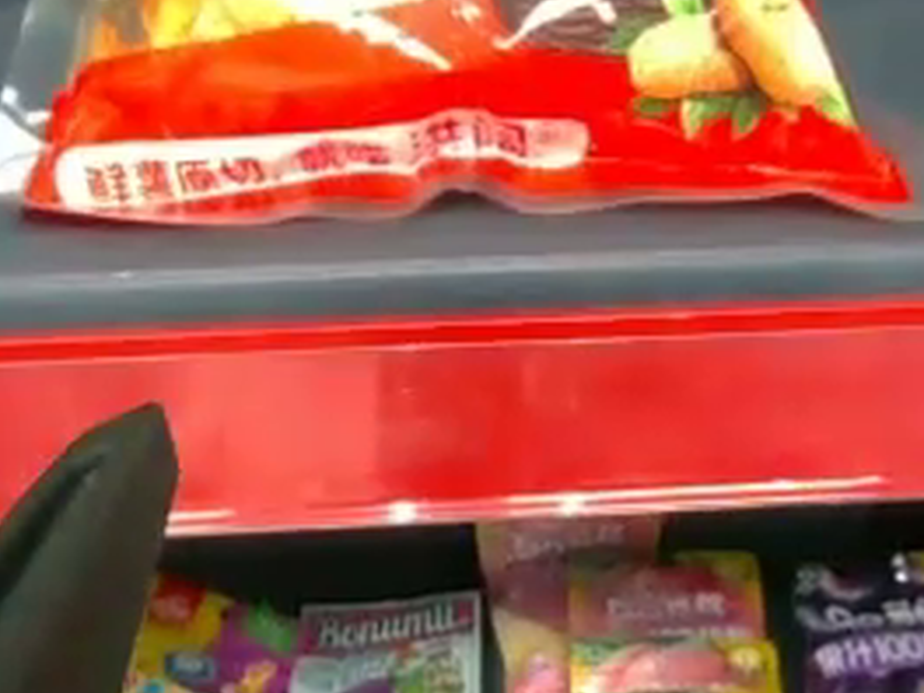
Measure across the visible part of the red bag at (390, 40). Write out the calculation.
Actual size ≈ 16.4 cm
Opposite edges: (22, 40), (824, 40)
Size in the image = 824 - 22 = 802 px
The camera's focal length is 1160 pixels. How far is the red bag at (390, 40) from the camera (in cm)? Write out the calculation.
Depth = focal length * actual size / size in the image = 1160 * 16.4 / 802 = 23.7 cm
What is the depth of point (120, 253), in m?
0.221
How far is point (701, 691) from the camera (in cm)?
59.2
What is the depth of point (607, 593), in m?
0.658
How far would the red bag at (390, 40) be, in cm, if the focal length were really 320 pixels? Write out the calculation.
Depth = focal length * actual size / size in the image = 320 * 16.4 / 802 = 6.5 cm
